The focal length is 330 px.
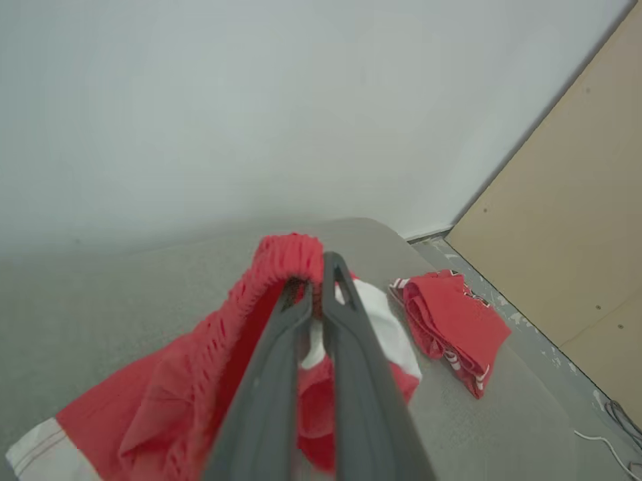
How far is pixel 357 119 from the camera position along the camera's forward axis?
2.030 feet

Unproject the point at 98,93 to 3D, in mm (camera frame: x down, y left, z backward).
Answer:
(-160, 241, -342)

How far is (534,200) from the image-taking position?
1.005 metres

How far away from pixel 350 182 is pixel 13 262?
59.2cm

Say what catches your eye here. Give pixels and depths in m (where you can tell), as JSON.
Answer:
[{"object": "waistband", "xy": [285, 256]}, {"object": "beige panel", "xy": [633, 201], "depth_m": 0.842}]

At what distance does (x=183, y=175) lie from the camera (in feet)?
1.531

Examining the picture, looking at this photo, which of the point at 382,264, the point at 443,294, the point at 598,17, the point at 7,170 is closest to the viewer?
the point at 7,170

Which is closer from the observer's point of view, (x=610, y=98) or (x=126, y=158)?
(x=126, y=158)

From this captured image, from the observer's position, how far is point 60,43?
11.70 inches

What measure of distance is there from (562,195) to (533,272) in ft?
0.827

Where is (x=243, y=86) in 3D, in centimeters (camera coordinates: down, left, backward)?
(-20.9, 10.5, -44.1)

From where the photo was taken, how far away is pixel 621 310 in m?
0.899

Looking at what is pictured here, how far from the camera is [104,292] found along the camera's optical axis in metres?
0.346

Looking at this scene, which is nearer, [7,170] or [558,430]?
[7,170]

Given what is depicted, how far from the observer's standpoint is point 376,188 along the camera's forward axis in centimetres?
80.7

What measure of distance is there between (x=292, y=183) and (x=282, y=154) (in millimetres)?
71

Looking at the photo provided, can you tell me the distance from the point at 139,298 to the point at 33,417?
146mm

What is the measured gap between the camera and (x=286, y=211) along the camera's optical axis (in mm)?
658
